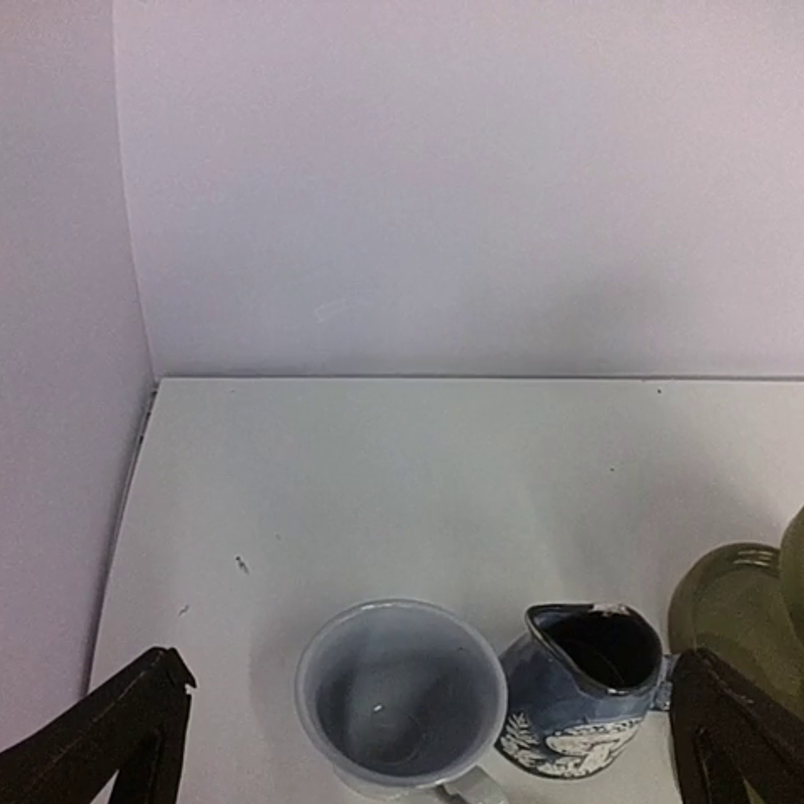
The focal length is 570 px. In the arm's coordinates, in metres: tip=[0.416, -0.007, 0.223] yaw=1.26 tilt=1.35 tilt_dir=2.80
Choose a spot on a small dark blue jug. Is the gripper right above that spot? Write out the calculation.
Small dark blue jug: at (581, 715)
Spot straight below the gripper: below the picture
Gap right in the picture ≈ 0.091 m
Gap up in the picture ≈ 0.052 m
Picture right, in the arm's axes = (cos(yaw), sin(yaw)) = (cos(1.26), sin(1.26)) = (0.306, 0.952)
Picture up, in the arm's axes = (-sin(yaw), cos(yaw)) = (-0.952, 0.306)
Move = gap right · picture right + gap up · picture up = 0.091 · (0.306, 0.952) + 0.052 · (-0.952, 0.306) = (-0.022, 0.103) m
Target = tip + move = (0.416, -0.007) + (-0.022, 0.103) = (0.394, 0.096) m
Distance to move = √((-0.022)² + 0.103²) = 0.105 m
Lined up (within 0.02 m)? 0.105 ≥ 0.02, so no
